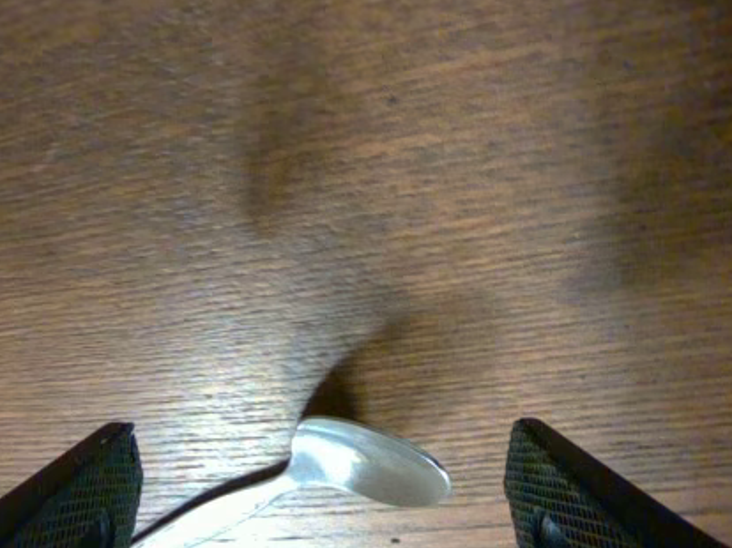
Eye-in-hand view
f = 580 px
Which side of the image would the handle @ (216, 515) move toward on its way to the spoon @ (347, 458), the left or the right?
[A] left
[B] right
=> [B] right
Gripper should close in on the handle @ (216, 515). Down or up in the image?
[A] up
[B] down
=> [B] down
